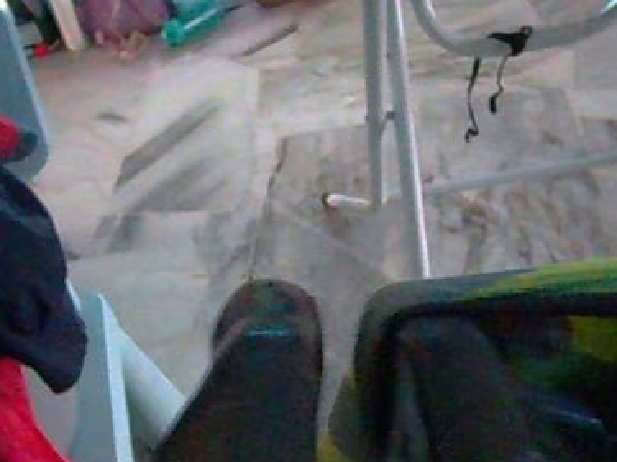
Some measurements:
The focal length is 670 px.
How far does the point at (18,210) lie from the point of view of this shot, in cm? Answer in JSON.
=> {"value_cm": 42.7}
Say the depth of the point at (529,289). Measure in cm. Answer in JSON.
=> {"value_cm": 8.7}
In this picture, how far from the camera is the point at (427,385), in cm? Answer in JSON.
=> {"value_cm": 6.9}
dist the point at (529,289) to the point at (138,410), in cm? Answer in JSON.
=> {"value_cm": 84.4}
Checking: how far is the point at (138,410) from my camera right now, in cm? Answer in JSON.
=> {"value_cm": 85.9}
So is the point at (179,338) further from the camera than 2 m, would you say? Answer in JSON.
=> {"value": false}
